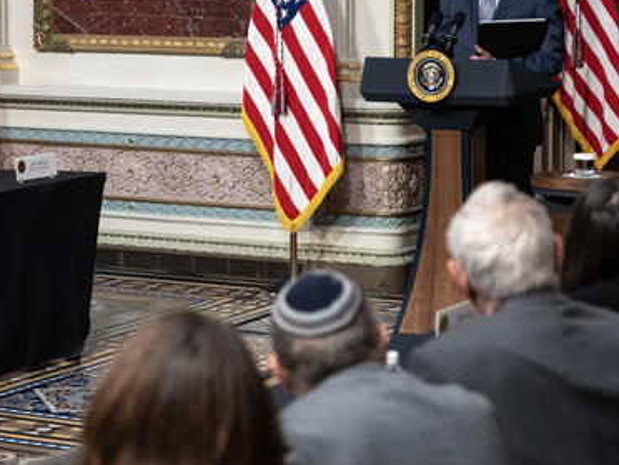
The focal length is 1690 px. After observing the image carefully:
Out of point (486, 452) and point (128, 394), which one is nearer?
point (128, 394)

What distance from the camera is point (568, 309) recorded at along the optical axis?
2927 mm

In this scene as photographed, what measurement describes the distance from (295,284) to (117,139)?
271 inches

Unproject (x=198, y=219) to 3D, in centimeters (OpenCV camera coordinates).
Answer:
(-61, -7, 921)

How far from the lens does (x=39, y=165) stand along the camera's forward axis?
7.12 meters

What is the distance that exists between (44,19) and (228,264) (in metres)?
1.78

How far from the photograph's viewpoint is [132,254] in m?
9.47

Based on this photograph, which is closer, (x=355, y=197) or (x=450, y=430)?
(x=450, y=430)

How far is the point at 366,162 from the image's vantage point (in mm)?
8684

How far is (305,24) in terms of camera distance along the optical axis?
8.46 metres

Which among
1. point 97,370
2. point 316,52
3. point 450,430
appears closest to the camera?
point 450,430

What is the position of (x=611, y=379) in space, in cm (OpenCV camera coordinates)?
(51, 25, 289)

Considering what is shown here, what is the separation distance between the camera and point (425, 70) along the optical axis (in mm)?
6717

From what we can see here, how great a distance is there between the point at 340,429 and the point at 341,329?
196mm

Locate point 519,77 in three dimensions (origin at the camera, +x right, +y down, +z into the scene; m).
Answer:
(0.83, -0.61, 6.69)

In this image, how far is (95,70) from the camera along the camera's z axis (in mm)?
9472

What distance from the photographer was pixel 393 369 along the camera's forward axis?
9.01 feet

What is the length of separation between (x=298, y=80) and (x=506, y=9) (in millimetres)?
1400

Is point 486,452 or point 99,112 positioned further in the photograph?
point 99,112

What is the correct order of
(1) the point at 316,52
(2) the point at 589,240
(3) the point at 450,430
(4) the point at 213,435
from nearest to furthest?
(4) the point at 213,435
(3) the point at 450,430
(2) the point at 589,240
(1) the point at 316,52

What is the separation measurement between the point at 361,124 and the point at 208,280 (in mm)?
1257

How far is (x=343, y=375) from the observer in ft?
8.15

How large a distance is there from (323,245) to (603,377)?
5.97 m
